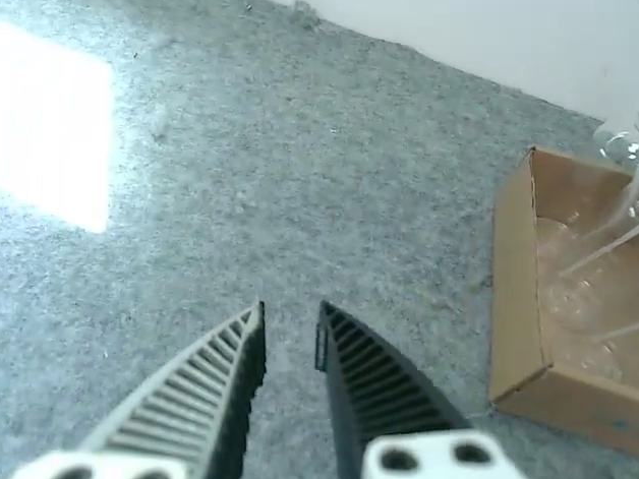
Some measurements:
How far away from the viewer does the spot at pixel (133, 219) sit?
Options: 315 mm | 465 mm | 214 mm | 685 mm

315 mm

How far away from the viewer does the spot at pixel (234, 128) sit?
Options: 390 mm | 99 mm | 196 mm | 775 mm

390 mm

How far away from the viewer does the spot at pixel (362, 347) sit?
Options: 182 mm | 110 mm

110 mm

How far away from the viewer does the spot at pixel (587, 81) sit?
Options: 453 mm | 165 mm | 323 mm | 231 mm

453 mm

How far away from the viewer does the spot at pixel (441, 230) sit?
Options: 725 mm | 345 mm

345 mm

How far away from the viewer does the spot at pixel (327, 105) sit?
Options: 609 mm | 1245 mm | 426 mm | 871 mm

426 mm

